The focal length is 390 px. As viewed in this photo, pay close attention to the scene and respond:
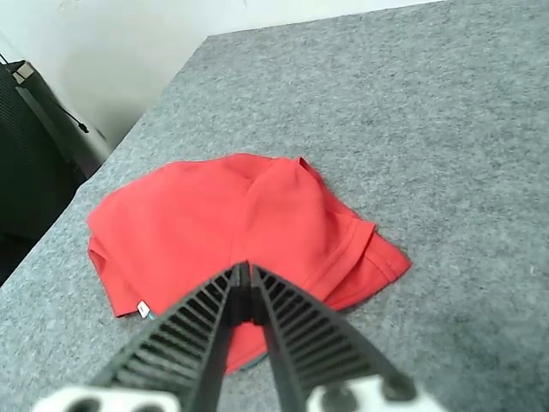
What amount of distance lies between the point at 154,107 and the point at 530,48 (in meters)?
0.42

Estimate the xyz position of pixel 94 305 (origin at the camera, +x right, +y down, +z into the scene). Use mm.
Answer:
(-153, 84, 333)

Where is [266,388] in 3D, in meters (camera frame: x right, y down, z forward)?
(-0.004, 0.111, 0.236)

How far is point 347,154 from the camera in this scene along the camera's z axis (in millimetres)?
333

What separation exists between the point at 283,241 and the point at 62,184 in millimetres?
446

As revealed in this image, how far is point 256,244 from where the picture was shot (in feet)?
0.84

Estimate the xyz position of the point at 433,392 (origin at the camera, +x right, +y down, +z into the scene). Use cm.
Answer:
(8.4, 9.7, 20.3)

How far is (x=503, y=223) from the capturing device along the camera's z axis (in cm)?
24.5

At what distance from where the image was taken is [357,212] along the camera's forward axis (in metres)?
0.29

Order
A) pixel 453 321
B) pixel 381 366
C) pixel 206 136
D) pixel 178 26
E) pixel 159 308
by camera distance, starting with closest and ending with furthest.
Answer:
pixel 381 366, pixel 453 321, pixel 159 308, pixel 206 136, pixel 178 26

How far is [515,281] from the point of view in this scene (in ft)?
0.73

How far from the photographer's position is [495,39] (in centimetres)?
35.3

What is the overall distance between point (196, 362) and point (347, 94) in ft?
1.13

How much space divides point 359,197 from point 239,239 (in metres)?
0.10

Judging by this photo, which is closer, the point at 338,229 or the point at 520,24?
the point at 338,229

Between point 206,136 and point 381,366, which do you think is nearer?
point 381,366

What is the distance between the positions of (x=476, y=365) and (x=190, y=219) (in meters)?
0.20

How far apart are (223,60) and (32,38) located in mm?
526

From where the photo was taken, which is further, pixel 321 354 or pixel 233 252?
pixel 233 252

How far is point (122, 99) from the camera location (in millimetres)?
829

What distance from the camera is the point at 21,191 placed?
0.59 metres

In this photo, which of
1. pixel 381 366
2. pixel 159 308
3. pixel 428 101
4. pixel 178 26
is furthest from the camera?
pixel 178 26

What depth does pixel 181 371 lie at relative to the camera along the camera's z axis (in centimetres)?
8.3
